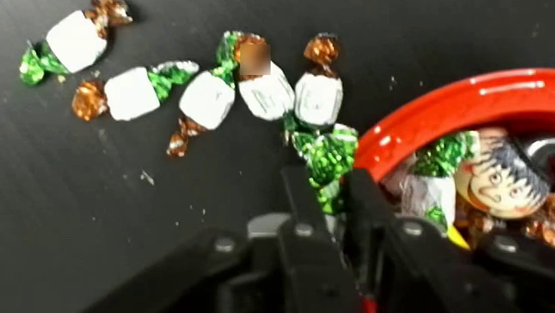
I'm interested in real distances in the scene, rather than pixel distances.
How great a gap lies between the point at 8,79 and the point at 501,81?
209 millimetres

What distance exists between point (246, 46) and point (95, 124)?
0.08 meters

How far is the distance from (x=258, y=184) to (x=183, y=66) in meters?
0.07

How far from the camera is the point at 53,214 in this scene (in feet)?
0.89

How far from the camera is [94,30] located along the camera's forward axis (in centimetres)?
23.7

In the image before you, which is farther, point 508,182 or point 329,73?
point 329,73

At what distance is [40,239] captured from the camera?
27.4cm

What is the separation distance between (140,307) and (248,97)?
164mm

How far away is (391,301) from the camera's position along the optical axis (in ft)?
0.43

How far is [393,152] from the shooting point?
0.721ft

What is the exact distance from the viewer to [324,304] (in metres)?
0.10

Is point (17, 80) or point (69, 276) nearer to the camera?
point (17, 80)

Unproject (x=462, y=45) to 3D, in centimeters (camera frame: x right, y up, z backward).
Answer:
(8.4, 5.1, -26.8)

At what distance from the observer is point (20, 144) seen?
0.26m

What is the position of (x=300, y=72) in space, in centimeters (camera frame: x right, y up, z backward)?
(1.0, 3.9, -26.3)

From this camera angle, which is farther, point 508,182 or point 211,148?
point 211,148

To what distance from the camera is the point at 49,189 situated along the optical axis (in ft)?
0.87

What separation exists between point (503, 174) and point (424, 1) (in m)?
0.09

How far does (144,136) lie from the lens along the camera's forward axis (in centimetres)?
26.3

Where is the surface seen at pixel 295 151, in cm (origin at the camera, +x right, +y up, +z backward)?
(0.8, 0.3, -27.5)

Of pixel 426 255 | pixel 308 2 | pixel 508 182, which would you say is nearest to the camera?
pixel 426 255

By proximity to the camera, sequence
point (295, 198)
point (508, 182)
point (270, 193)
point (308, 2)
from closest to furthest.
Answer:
point (295, 198), point (508, 182), point (308, 2), point (270, 193)
